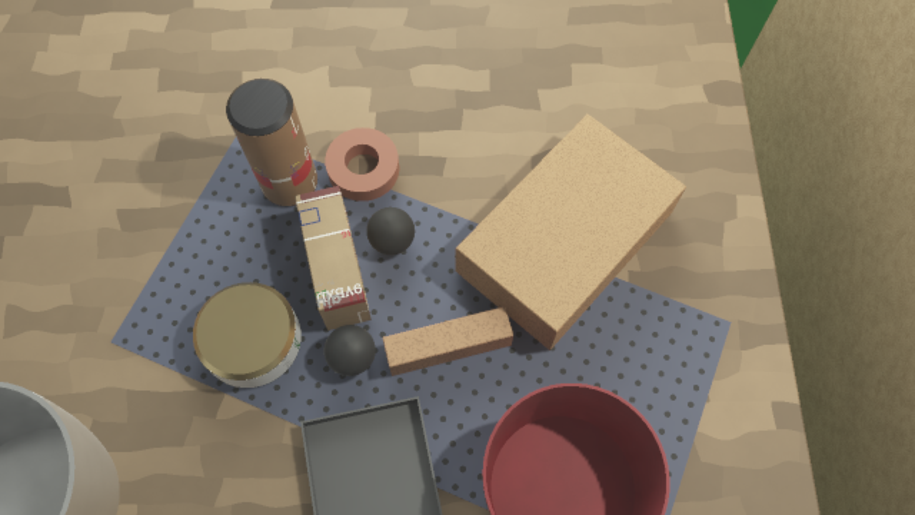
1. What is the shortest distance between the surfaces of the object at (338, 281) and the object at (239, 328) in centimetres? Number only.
2.2
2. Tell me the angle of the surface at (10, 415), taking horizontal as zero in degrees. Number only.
83
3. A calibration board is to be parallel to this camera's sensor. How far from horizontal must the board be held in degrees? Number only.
22
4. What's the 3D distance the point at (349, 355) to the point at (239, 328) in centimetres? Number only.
9.6
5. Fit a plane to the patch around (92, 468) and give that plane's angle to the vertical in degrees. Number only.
3
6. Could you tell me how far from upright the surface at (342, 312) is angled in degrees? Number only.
1
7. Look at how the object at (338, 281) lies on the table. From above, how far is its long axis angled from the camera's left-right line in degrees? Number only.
75
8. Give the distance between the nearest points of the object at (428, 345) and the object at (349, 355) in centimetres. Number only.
0.8
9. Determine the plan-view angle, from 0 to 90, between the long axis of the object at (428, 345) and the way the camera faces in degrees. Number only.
75
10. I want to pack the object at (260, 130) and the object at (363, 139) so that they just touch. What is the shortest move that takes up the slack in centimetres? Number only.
1.0
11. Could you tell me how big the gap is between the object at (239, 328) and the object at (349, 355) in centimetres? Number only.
2.5
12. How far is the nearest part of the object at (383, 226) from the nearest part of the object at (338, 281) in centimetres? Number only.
1.3
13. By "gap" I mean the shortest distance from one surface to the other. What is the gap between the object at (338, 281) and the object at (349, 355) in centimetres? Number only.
0.7
